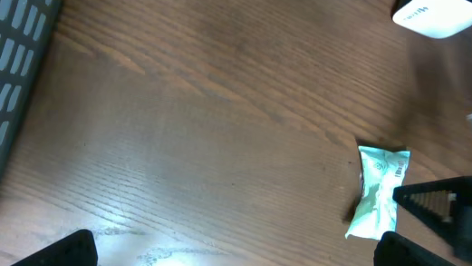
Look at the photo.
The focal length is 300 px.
**For this image, determine the depth of the white barcode scanner near x=442, y=4. Roughly is fine.**
35 centimetres

**How much more must the gripper move forward for its fingers to be level with the pale green plastic packet near x=386, y=164? Roughly is fine.**
28 centimetres

**Looking at the gripper, is the white barcode scanner near x=442, y=4 off to its left or its right?**
Right

**how far sideways is the pale green plastic packet near x=386, y=164 from the tool tip
Roughly is fine.**
Right by 21 centimetres

**Does the robot need to move its hand up or down, as its camera sees things, to point at the white barcode scanner near x=442, y=4?**
Up

